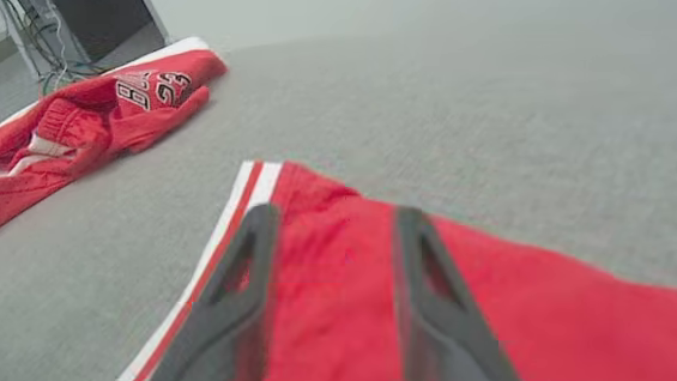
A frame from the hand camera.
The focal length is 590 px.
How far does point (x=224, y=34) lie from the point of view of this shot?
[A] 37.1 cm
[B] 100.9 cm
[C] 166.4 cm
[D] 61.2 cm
[B]
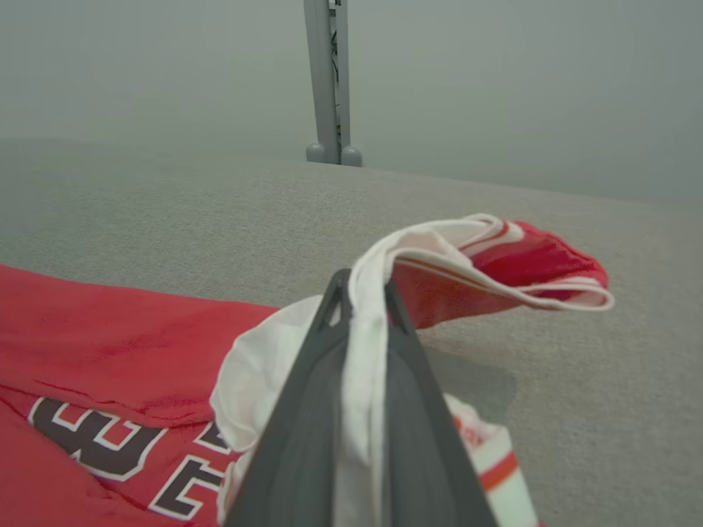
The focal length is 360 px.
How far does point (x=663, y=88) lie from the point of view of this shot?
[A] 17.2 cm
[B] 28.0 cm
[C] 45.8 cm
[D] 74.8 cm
[C]
